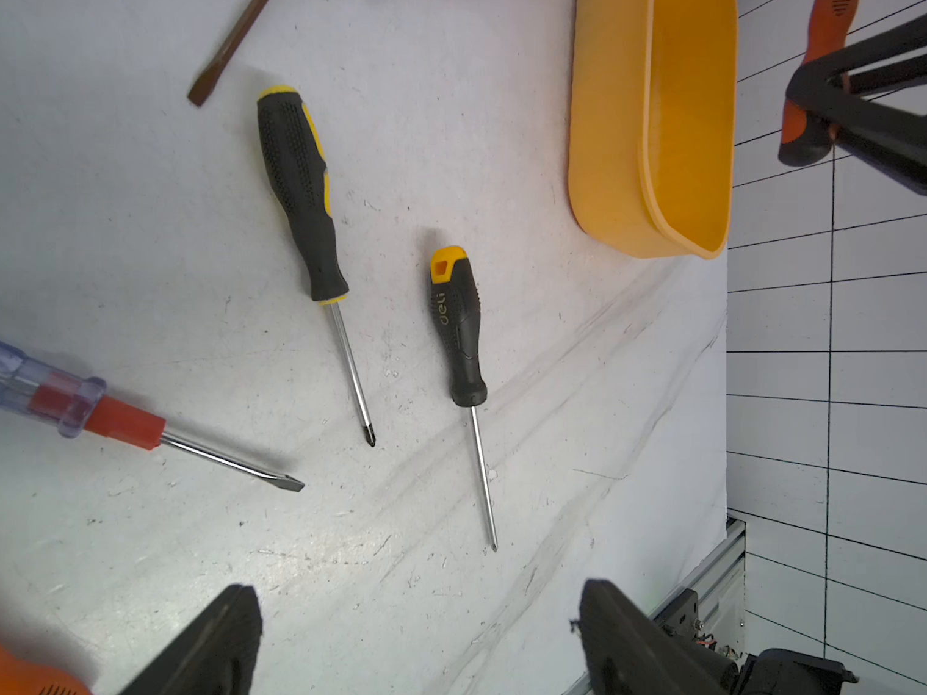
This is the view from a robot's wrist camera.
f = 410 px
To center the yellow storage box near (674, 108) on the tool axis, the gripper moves 23.2 cm to the right and 11.2 cm up.
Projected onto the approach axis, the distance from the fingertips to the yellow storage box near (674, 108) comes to 34.5 cm.
